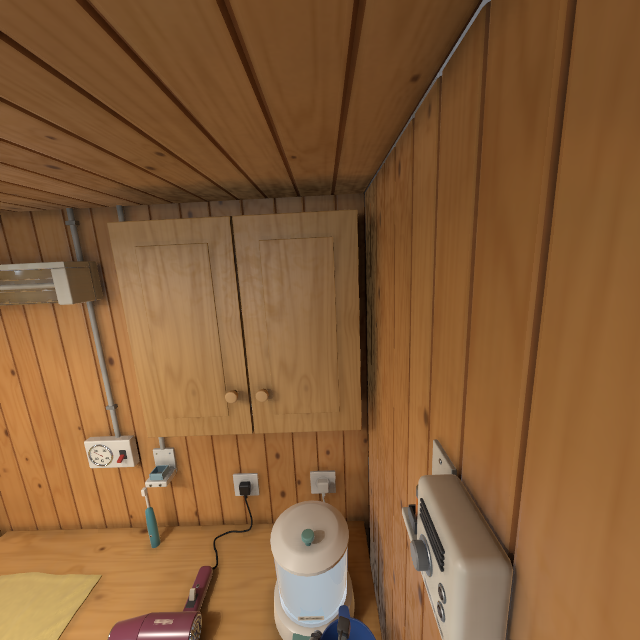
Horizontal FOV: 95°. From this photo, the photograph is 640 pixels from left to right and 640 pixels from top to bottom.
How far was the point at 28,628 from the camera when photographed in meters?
0.742

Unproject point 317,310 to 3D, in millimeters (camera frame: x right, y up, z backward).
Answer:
(-6, 22, -672)

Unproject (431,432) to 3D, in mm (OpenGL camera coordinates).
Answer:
(134, -136, -348)

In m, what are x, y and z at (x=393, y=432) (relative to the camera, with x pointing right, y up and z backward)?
(0.144, -0.220, -0.566)

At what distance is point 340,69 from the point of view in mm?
266

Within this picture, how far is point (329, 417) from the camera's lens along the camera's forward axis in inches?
28.85

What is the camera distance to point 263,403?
727 millimetres

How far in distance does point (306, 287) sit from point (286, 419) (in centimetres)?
34.0

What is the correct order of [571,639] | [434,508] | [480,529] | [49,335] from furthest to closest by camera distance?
[49,335] → [434,508] → [480,529] → [571,639]

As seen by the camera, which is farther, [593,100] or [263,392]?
[263,392]

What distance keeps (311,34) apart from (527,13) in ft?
0.476

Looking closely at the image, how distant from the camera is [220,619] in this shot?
745 millimetres

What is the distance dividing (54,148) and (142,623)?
3.274 feet

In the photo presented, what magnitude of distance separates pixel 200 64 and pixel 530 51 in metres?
0.249

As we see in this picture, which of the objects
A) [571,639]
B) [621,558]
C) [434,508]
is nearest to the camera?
[621,558]

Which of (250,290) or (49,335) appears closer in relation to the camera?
(250,290)

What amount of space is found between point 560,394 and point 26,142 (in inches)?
24.73

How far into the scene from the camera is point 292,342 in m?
0.689

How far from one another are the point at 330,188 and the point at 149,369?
632 millimetres

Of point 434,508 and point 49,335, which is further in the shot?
point 49,335

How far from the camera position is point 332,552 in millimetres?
658

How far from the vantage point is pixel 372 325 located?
2.488 feet

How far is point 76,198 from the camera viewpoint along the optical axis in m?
0.696
